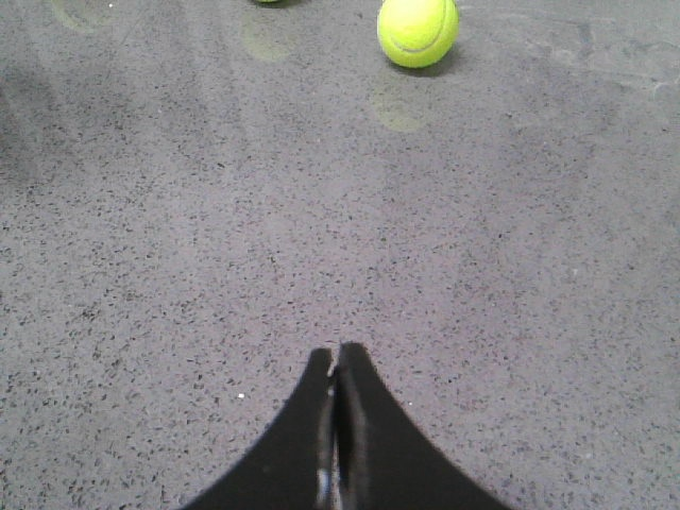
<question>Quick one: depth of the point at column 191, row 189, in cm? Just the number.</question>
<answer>34</answer>
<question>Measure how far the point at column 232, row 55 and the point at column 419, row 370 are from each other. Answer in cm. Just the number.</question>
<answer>33</answer>
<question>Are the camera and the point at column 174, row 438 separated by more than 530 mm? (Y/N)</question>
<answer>N</answer>
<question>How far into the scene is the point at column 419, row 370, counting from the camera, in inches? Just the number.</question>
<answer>10</answer>
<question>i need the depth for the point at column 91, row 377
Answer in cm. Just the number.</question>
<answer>25</answer>
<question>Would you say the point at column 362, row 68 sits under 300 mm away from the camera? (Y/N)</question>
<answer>N</answer>
